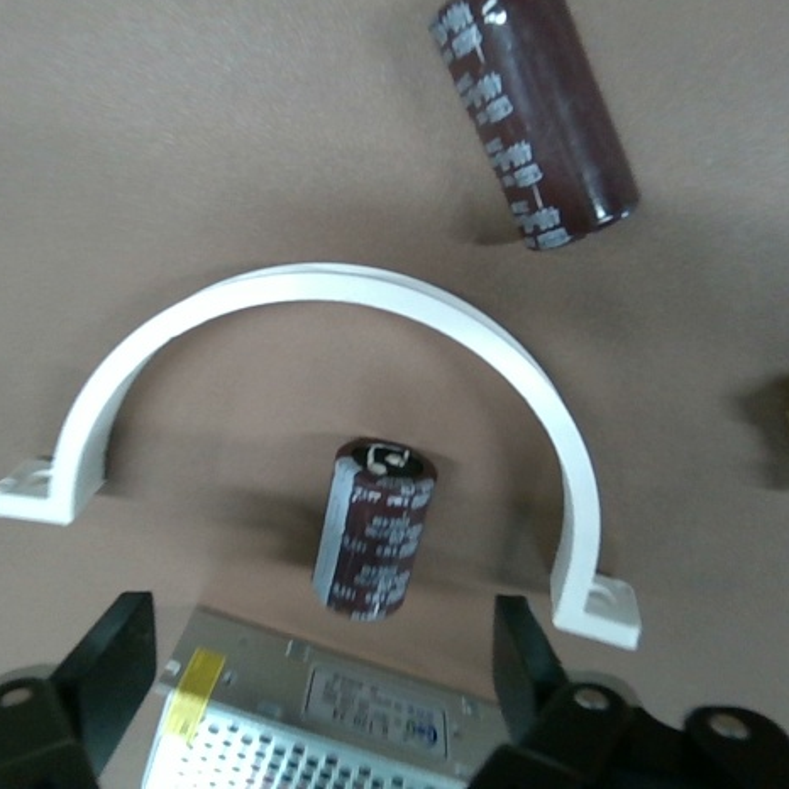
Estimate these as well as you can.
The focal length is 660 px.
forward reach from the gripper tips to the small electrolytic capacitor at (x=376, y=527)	2.1 centimeters
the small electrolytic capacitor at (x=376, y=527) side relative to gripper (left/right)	Right
